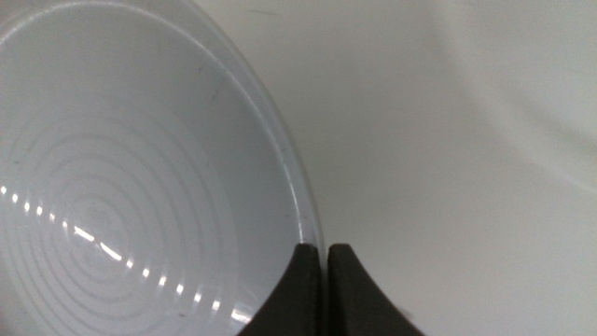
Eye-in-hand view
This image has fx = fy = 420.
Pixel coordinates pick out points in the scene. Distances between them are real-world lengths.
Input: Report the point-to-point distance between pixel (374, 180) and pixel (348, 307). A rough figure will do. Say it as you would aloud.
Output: Twelve centimetres.
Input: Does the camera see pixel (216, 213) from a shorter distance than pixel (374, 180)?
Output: Yes.
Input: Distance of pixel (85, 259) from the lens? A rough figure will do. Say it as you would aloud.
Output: Fourteen centimetres.
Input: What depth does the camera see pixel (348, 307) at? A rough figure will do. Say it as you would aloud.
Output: Eight centimetres.
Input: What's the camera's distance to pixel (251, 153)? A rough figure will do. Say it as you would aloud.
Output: Twelve centimetres.
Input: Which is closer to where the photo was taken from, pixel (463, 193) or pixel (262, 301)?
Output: Pixel (262, 301).
